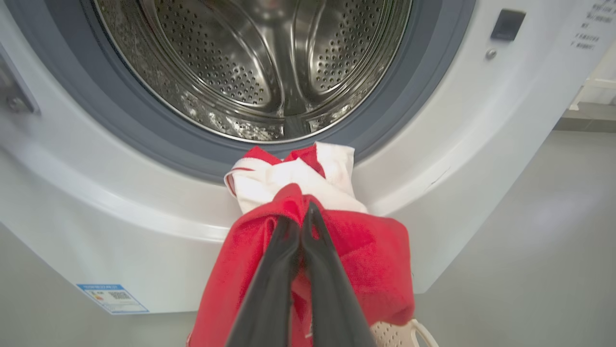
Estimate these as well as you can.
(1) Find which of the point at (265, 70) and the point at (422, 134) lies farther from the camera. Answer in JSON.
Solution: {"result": "point at (265, 70)"}
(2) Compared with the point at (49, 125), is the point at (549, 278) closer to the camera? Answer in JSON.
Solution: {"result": false}
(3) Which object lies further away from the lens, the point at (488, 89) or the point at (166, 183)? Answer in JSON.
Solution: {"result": "point at (166, 183)"}
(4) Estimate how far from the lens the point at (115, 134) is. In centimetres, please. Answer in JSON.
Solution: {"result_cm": 22.1}
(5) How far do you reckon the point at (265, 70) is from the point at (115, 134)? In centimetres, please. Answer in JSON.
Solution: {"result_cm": 37.1}
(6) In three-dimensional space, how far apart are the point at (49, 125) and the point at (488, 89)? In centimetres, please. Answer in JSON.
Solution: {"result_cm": 40.4}
